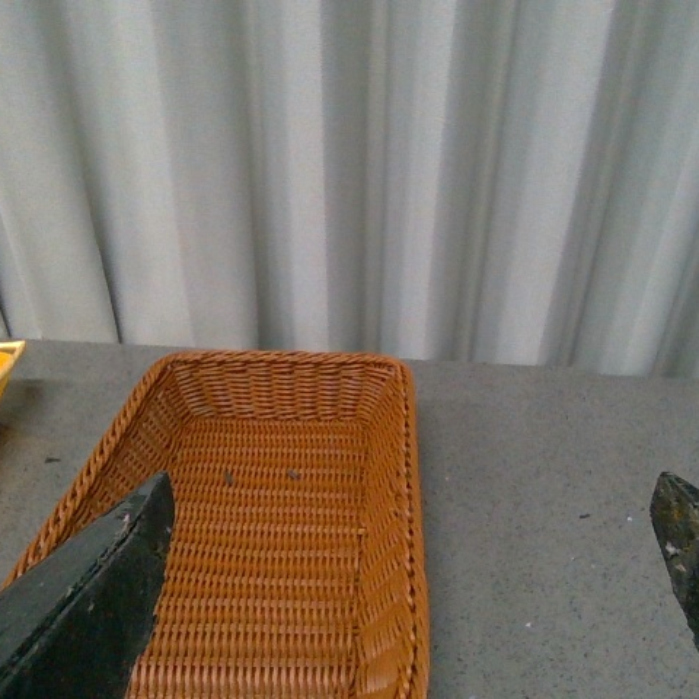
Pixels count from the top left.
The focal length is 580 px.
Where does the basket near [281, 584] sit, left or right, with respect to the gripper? left
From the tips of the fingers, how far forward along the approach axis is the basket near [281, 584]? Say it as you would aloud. nineteen centimetres
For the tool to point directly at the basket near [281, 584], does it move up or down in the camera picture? down
